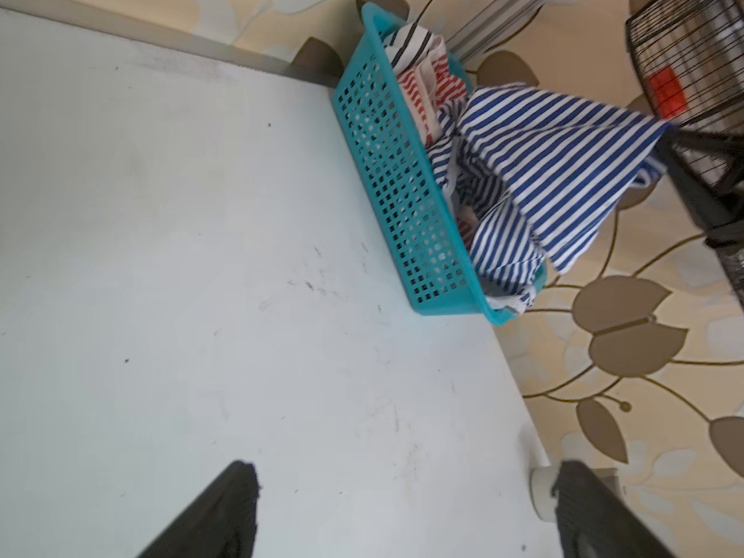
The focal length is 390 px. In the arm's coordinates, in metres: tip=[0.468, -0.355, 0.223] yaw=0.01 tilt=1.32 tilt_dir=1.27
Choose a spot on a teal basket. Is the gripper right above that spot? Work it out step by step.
Teal basket: at (382, 170)
Where the gripper would land: (91, 556)
Gap right in the image ~ 0.109 m
Gap up in the image ~ 0.339 m
Image right, in the arm's axes = (cos(yaw), sin(yaw)) = (cos(0.01), sin(0.01)) = (1.000, 0.010)
Image up, in the arm's axes = (-sin(yaw), cos(yaw)) = (-0.010, 1.000)
Move = gap right * image right + gap up * image up = 0.109 * (1.000, 0.010) + 0.339 * (-0.010, 1.000) = (0.106, 0.340) m
Target = tip + move = (0.468, -0.355) + (0.106, 0.340) = (0.574, -0.015) m
Distance to move = sqrt(0.106**2 + 0.340**2) = 0.356 m
Lined up (within 0.02 m)? 0.356 >= 0.02, so no
